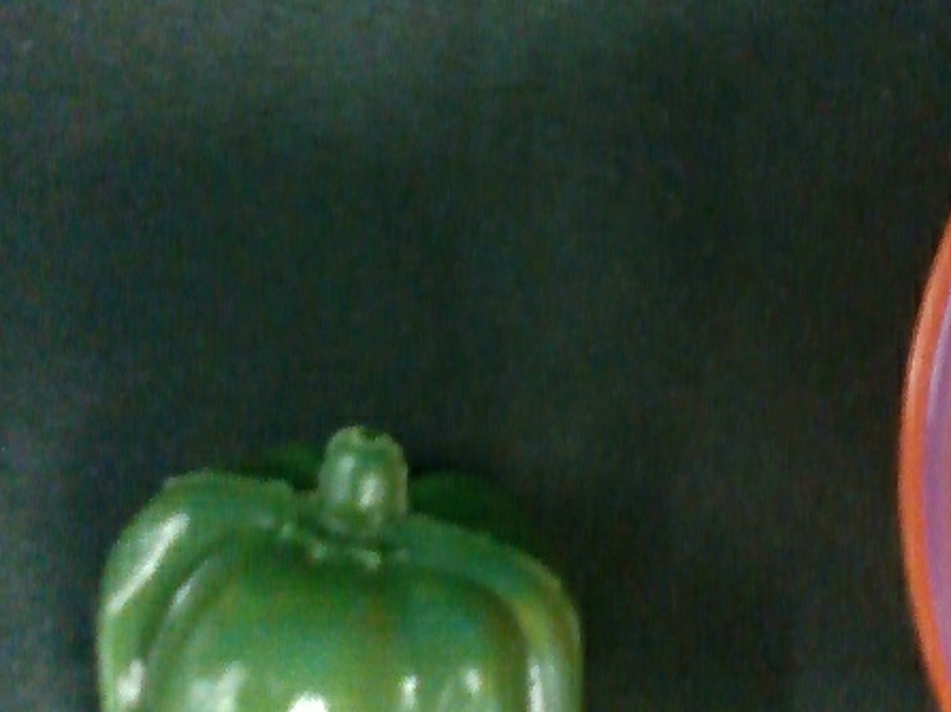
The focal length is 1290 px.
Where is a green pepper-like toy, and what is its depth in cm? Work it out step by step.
Position in the image: (329, 646)
Opposite edges: (99, 618), (576, 618)
Span in the image = 576 - 99 = 477 px
True span ~ 4.9 cm
Distance = focal length * true span / span in the image = 1290 * 4.9 / 477 = 13.3 cm
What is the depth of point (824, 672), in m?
0.162
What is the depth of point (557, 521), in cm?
16.3
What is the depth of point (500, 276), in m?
0.163
